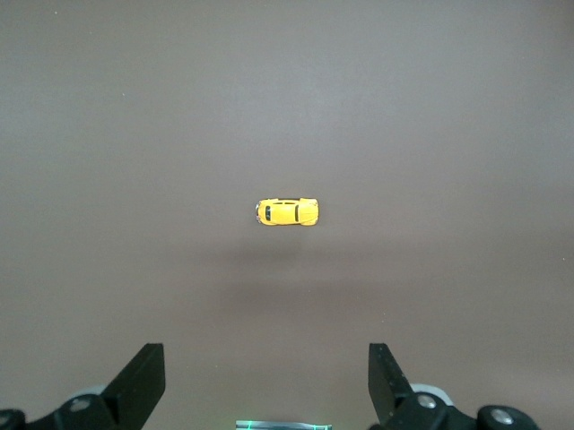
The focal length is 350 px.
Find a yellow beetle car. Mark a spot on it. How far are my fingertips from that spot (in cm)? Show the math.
Where the fingertips would meet: pixel (267, 350), depth ~ 16.4 cm
Yellow beetle car: pixel (272, 210), depth ~ 60.2 cm
Ahead = object depth - fingertip depth = 60.2 - 16.4 = 43.8 cm
Right of the fingertips ~ -2.0 cm
Down from the fingertips ~ -7.6 cm
Distance = sqrt(ahead**2 + right**2 + down**2) = sqrt(43.8**2 + (-2.0)**2 + (-7.6)**2) = 44.5 cm
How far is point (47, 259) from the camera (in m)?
0.661
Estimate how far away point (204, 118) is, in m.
0.612
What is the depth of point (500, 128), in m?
0.601
